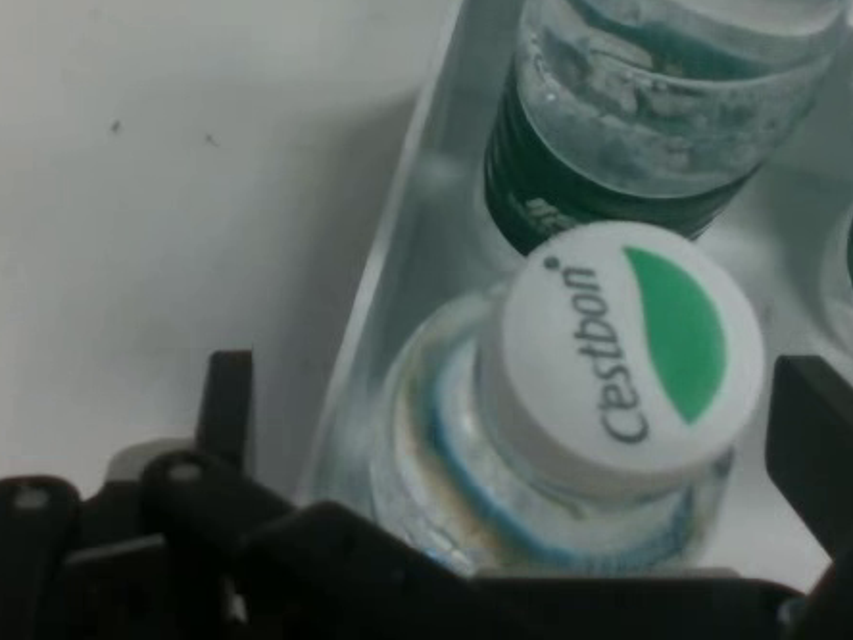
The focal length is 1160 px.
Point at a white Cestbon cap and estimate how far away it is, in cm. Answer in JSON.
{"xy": [623, 369], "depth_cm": 13.8}
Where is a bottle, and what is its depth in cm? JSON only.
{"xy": [686, 10], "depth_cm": 20.4}
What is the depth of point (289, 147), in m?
0.364
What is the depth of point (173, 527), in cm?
12.4
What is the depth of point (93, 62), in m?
0.380
